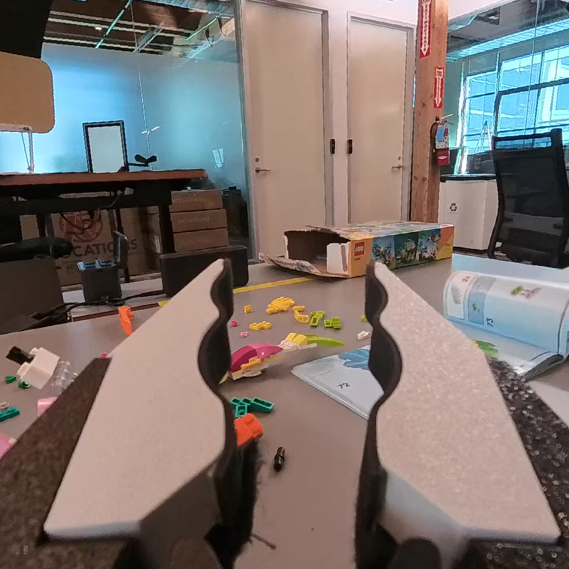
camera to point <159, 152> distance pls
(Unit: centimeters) Depth: 404.7 cm.
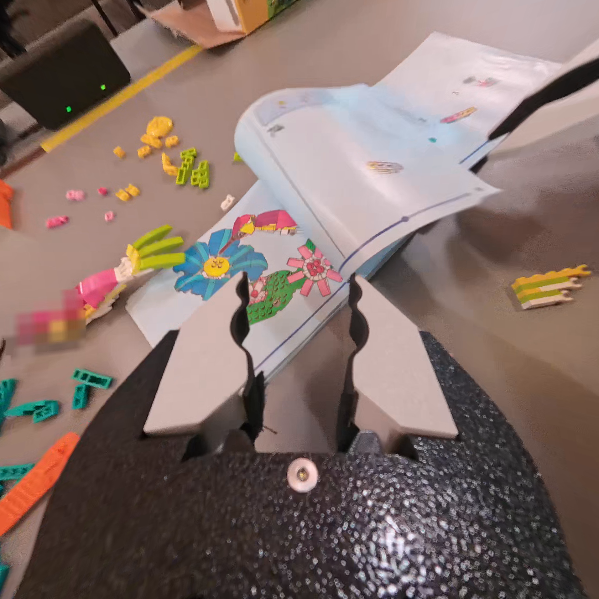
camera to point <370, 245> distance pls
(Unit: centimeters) Depth: 12.3 cm.
